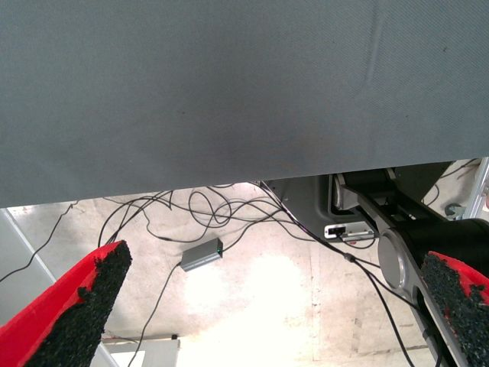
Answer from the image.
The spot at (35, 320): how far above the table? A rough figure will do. around 164 millimetres
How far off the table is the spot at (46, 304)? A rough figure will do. around 161 millimetres
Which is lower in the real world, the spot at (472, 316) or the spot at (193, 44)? the spot at (193, 44)
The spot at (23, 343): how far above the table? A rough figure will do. around 168 millimetres
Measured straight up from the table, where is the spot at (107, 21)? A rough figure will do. around 0 millimetres
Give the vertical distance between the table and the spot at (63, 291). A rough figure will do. around 156 millimetres
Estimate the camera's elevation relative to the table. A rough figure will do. around 201 millimetres
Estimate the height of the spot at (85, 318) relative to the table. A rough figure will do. around 159 millimetres
